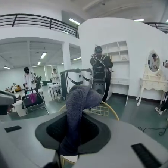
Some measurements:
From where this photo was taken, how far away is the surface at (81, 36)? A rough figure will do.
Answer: 249 cm
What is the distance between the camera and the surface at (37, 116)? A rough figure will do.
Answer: 104 cm
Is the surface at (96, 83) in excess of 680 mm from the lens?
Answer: Yes
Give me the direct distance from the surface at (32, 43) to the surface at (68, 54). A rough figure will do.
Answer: 192 cm
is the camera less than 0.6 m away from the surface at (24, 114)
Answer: No
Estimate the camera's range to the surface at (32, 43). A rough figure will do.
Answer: 166 cm
